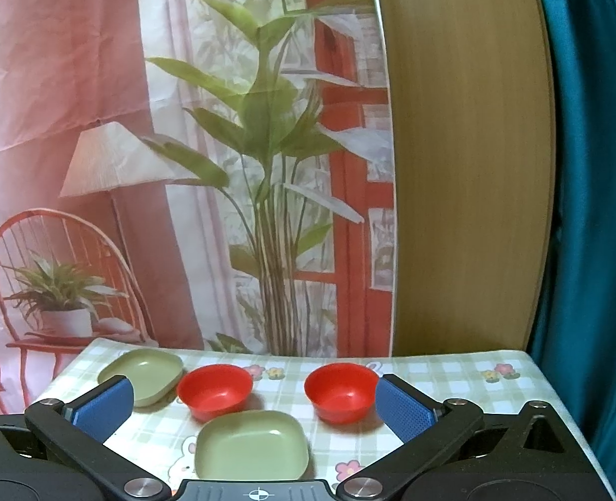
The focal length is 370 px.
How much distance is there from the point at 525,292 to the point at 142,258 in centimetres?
75.1

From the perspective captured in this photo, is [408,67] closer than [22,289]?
Yes

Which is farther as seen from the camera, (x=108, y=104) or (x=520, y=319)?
(x=520, y=319)

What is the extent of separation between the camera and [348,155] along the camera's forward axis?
23.64 inches

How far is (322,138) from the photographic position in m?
0.59

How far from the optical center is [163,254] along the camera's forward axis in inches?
26.51

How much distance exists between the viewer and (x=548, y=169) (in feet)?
1.85

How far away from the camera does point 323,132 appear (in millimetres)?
588

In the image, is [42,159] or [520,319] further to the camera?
[520,319]

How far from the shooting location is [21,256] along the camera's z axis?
0.65 meters

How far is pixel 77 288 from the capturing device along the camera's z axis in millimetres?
704

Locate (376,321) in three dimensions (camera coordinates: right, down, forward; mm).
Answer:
(130, 130, 691)

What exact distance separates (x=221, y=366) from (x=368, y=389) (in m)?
0.24

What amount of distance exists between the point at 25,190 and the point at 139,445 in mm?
552

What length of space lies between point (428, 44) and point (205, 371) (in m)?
0.67

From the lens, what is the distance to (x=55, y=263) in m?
0.67

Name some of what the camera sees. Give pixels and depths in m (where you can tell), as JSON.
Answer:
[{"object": "red bowl", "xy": [215, 390], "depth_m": 0.568}, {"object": "wooden panel", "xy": [467, 166], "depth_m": 0.609}, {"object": "tablecloth", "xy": [447, 376], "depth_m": 0.607}, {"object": "printed backdrop", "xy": [122, 141], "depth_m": 0.581}, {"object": "teal curtain", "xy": [612, 191]}]

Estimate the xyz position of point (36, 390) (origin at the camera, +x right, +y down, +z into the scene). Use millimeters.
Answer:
(-724, 366, 760)
